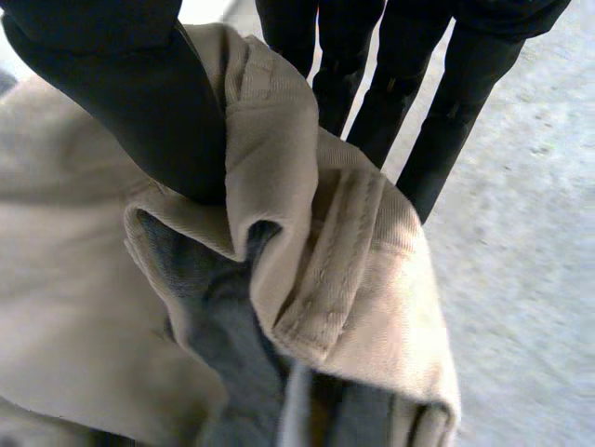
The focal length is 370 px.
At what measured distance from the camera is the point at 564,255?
60.3 cm

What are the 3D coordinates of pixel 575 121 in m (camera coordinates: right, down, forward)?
(0.474, -0.166, 0.610)

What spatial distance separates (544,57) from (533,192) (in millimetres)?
238

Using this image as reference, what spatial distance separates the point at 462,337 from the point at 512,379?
0.327 feet

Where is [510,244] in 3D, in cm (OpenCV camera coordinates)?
(37.8, 4.2, 63.5)

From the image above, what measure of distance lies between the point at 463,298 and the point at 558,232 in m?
0.19

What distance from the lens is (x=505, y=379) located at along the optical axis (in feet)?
2.05

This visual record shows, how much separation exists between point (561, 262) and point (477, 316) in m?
0.16

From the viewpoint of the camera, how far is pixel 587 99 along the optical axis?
1.988 feet

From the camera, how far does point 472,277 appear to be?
2.149 feet

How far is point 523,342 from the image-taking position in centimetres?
61.7

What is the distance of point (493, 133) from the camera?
658mm

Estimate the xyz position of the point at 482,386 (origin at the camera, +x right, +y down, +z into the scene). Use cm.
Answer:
(33.0, 29.2, 63.7)

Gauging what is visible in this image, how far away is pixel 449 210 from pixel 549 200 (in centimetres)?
15.9

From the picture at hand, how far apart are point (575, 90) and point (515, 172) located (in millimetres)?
162

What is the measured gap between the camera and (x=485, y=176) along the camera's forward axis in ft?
2.16

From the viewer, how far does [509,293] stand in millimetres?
631

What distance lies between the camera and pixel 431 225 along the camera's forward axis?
0.69 metres
